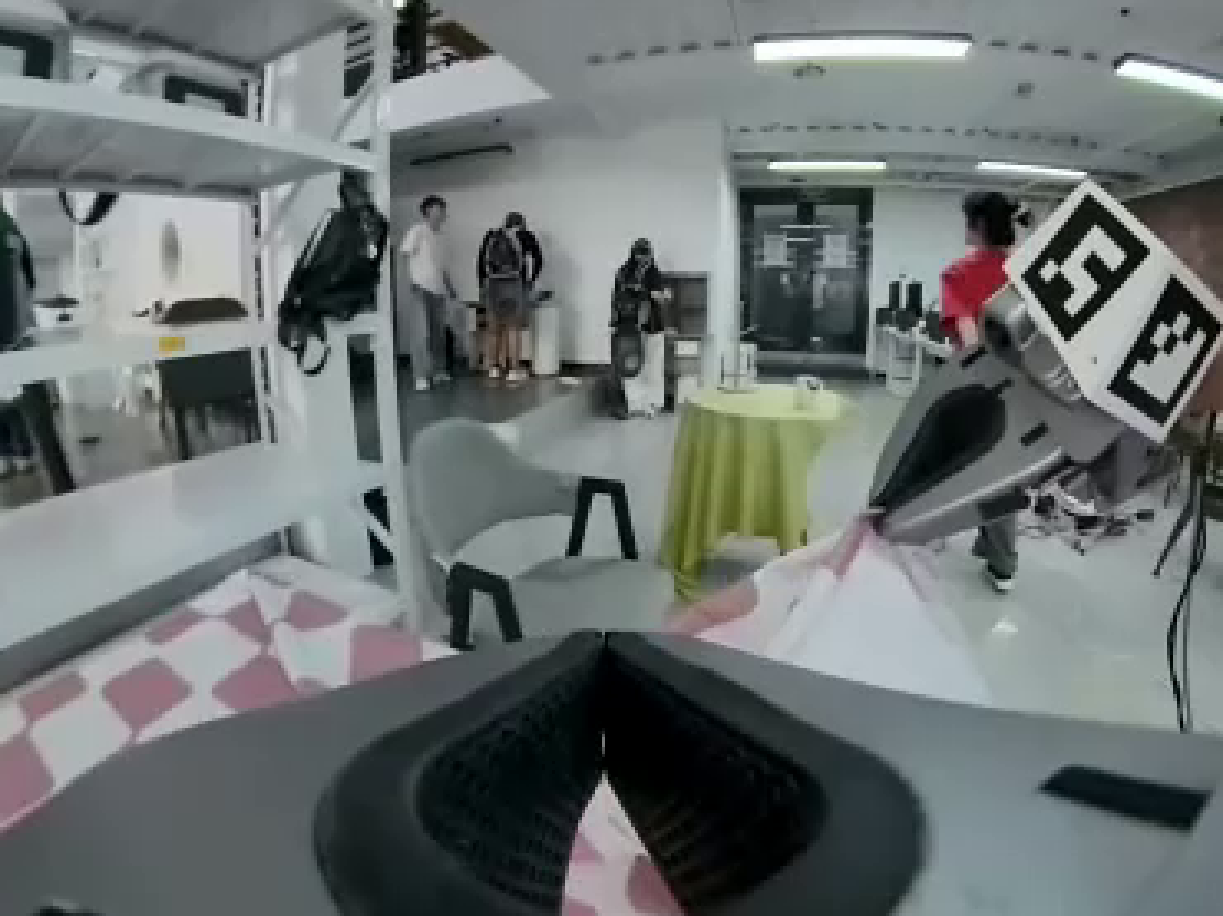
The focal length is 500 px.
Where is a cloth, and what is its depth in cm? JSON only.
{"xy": [745, 444], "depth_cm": 150.8}
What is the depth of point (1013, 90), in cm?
305.0
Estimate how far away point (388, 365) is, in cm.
131.9
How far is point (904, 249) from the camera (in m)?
4.851
